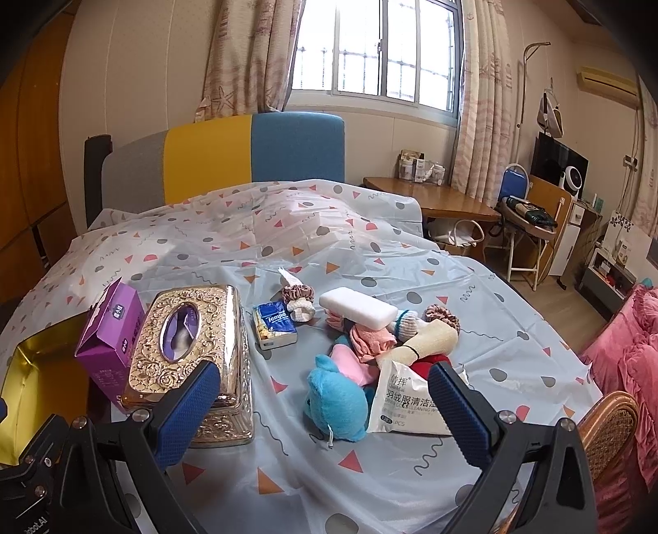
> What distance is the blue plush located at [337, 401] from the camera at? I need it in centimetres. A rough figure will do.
22 centimetres
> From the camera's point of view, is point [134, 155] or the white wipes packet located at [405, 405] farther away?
point [134, 155]
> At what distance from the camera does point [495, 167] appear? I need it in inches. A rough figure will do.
43 inches
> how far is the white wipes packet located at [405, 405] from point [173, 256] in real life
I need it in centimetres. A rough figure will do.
60 centimetres
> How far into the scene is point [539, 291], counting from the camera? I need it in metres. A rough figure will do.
1.39 metres
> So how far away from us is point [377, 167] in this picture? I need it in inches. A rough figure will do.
50 inches
